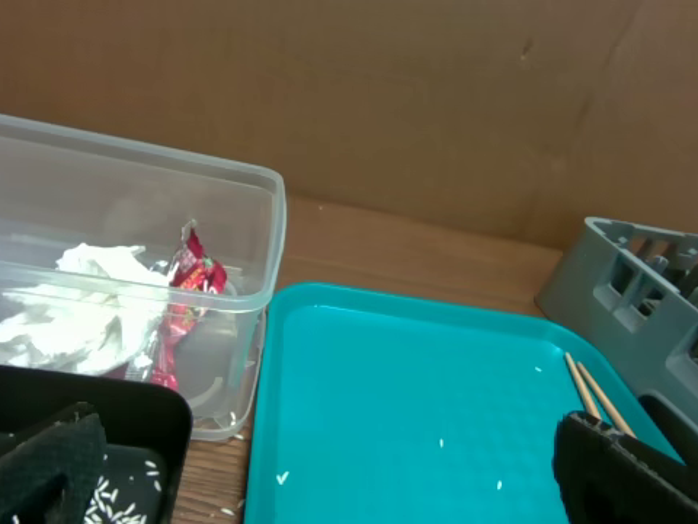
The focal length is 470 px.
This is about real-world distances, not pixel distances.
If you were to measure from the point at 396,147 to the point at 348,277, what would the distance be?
0.20m

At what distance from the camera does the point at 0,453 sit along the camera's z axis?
2.66 inches

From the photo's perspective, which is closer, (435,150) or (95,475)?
(95,475)

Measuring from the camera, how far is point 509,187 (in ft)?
2.04

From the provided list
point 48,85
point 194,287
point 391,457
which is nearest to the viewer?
point 391,457

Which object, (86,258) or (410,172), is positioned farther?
(410,172)

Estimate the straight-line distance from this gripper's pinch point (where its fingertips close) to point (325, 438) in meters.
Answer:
0.22

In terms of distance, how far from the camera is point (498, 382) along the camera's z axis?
15.14 inches

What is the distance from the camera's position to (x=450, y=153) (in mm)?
595

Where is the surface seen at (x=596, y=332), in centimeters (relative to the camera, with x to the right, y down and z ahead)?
(22.9, 6.5, 44.2)

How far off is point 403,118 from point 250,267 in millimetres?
284

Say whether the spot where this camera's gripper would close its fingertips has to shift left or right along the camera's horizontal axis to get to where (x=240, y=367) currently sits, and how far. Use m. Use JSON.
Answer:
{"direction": "left", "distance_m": 0.056}

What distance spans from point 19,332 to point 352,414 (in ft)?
0.68

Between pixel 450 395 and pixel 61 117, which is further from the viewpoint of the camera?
pixel 61 117

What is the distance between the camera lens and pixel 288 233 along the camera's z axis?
1.704 ft

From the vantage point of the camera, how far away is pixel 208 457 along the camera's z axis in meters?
0.27

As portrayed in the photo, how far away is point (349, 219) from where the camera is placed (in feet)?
1.94

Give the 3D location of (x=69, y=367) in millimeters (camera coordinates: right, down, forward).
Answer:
(-161, 61, 264)

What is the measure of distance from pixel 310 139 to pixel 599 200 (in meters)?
0.39

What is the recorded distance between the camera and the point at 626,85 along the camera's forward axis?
562mm

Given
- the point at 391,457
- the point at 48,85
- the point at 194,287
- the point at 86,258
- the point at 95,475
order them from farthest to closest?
the point at 48,85 → the point at 194,287 → the point at 86,258 → the point at 391,457 → the point at 95,475

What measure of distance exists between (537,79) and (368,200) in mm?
243

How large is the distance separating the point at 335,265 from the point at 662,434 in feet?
1.01

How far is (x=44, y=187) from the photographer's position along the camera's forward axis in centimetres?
36.9

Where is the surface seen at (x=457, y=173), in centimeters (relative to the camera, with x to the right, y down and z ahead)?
(13.8, -11.2, 60.9)

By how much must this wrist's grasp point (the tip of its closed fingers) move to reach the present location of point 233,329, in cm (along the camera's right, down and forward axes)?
(-5.4, 0.0, 14.3)

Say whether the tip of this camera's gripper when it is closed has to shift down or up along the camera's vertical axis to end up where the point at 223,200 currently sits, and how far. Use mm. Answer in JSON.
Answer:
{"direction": "up", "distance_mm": 84}
